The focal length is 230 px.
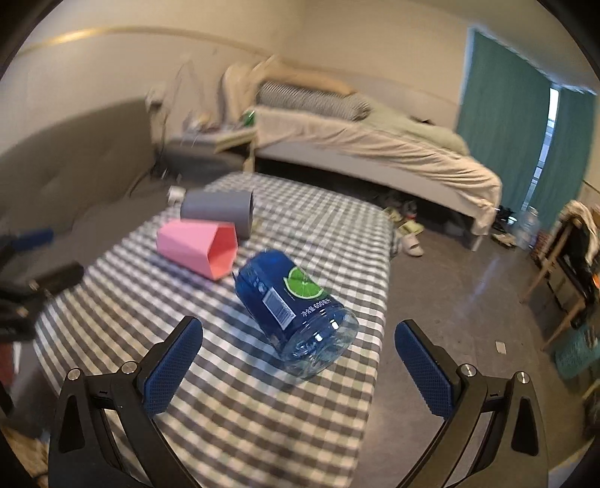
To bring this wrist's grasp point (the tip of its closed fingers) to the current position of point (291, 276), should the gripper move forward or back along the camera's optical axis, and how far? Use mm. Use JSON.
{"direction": "forward", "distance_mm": 72}

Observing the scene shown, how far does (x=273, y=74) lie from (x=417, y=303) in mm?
2030

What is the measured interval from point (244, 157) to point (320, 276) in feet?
4.779

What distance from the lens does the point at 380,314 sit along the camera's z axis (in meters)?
0.258

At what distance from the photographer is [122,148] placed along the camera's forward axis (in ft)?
2.489

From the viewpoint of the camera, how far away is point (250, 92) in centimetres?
152.6

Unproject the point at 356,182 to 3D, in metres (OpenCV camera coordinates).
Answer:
(0.440, -0.543, 1.718)

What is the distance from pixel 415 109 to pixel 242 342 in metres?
3.089

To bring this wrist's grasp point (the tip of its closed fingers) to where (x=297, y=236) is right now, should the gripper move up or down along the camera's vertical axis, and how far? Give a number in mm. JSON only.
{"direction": "up", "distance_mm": 61}

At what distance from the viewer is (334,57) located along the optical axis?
6.929 feet

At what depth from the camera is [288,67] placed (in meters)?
2.094

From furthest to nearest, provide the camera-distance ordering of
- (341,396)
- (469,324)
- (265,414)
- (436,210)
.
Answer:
(436,210) → (469,324) → (341,396) → (265,414)

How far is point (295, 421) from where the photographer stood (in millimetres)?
154

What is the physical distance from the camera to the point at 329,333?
16.5 cm

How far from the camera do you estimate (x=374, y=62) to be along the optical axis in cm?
201.3

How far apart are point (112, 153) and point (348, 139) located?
1383mm

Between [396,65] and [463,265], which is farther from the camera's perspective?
[396,65]

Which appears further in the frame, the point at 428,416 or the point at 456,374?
the point at 428,416

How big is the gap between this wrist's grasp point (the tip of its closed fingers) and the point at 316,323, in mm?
40

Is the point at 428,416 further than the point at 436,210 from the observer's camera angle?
No

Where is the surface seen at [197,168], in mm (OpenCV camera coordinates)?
(-467, -382, 935)

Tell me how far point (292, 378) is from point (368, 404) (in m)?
0.074

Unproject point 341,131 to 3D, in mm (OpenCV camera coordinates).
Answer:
(274, -808, 1387)

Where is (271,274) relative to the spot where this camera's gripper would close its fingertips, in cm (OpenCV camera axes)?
(-2.6, -1.7, 7.2)

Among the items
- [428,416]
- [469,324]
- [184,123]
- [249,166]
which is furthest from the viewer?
[249,166]

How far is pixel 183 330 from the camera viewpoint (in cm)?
8.9

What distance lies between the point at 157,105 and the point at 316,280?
1.310 metres
